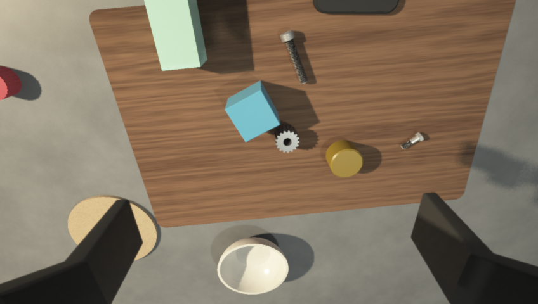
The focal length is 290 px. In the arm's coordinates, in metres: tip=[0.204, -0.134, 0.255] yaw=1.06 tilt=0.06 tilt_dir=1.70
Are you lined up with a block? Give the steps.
Block: pixel (252, 111)
Going straight down, the gripper lands at: (263, 97)
Error right in the picture ≈ -0.010 m
Error up in the picture ≈ -0.013 m
Picture right, in the arm's axes = (cos(yaw), sin(yaw)) = (cos(1.06), sin(1.06)) = (0.489, 0.872)
Picture up, in the arm's axes = (-sin(yaw), cos(yaw)) = (-0.872, 0.489)
Move = error right × picture right + error up × picture up = -0.010 × (0.489, 0.872) + (-0.013) × (-0.872, 0.489) = (0.006, -0.015) m
New position = tip + move = (0.204, -0.134) + (0.006, -0.015) = (0.210, -0.149) m
Length of the move = √(0.006² + (-0.015)²) = 0.016 m
Lined up (within 0.02 m)? 0.016 < 0.02, so yes
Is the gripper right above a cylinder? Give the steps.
Cylinder: pixel (344, 159)
Going straight down, the gripper lands at: (263, 97)
Error right in the picture ≈ 0.082 m
Error up in the picture ≈ -0.072 m
Picture right, in the arm's axes = (cos(yaw), sin(yaw)) = (cos(1.06), sin(1.06)) = (0.489, 0.872)
Picture up, in the arm's axes = (-sin(yaw), cos(yaw)) = (-0.872, 0.489)
Move = error right × picture right + error up × picture up = 0.082 × (0.489, 0.872) + (-0.072) × (-0.872, 0.489) = (0.103, 0.036) m
New position = tip + move = (0.204, -0.134) + (0.103, 0.036) = (0.307, -0.098) m
Length of the move = √(0.103² + 0.036²) = 0.109 m
Lined up (within 0.02 m)? 0.109 ≥ 0.02, so no
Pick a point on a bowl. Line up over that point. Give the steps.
Bowl: pixel (252, 266)
Going straight down, the gripper lands at: (263, 97)
Error right in the picture ≈ -0.022 m
Error up in the picture ≈ -0.243 m
Picture right, in the arm's axes = (cos(yaw), sin(yaw)) = (cos(1.06), sin(1.06)) = (0.489, 0.872)
Picture up, in the arm's axes = (-sin(yaw), cos(yaw)) = (-0.872, 0.489)
Move = error right × picture right + error up × picture up = -0.022 × (0.489, 0.872) + (-0.243) × (-0.872, 0.489) = (0.201, -0.138) m
New position = tip + move = (0.204, -0.134) + (0.201, -0.138) = (0.405, -0.272) m
Length of the move = √(0.201² + (-0.138)²) = 0.244 m
Lined up already (within 0.02 m)? 0.244 ≥ 0.02, so no
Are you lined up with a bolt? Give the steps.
Bolt: pixel (294, 55)
Going straight down, the gripper lands at: (263, 97)
Error right in the picture ≈ 0.031 m
Error up in the picture ≈ 0.030 m
Picture right, in the arm's axes = (cos(yaw), sin(yaw)) = (cos(1.06), sin(1.06)) = (0.489, 0.872)
Picture up, in the arm's axes = (-sin(yaw), cos(yaw)) = (-0.872, 0.489)
Move = error right × picture right + error up × picture up = 0.031 × (0.489, 0.872) + 0.030 × (-0.872, 0.489) = (-0.011, 0.042) m
New position = tip + move = (0.204, -0.134) + (-0.011, 0.042) = (0.193, -0.092) m
Length of the move = √((-0.011)² + 0.042²) = 0.043 m
Lined up (within 0.02 m)? 0.043 ≥ 0.02, so no
